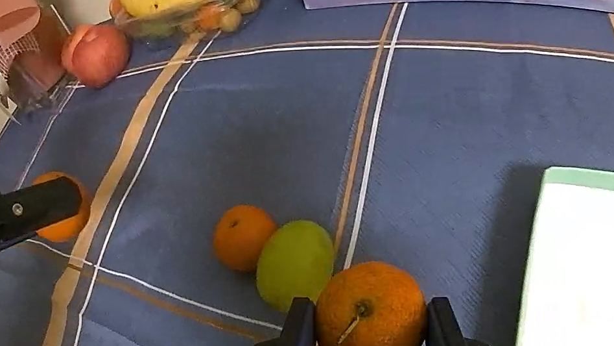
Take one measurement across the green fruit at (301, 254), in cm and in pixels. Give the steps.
Actual size ≈ 4.8 cm
Opposite edges: (269, 304), (320, 226)
Size in the image = √((320 − 269)² + (304 − 226)²) = 93 px
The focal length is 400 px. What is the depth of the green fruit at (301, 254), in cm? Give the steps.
Distance from the camera = focal length × actual size / size in the image = 400 × 4.8 / 93 = 20.6 cm
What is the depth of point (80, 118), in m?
0.368
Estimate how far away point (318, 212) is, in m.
0.238
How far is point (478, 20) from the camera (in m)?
0.297
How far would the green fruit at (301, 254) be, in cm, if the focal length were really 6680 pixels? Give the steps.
Distance from the camera = focal length × actual size / size in the image = 6680 × 4.8 / 93 = 344.8 cm
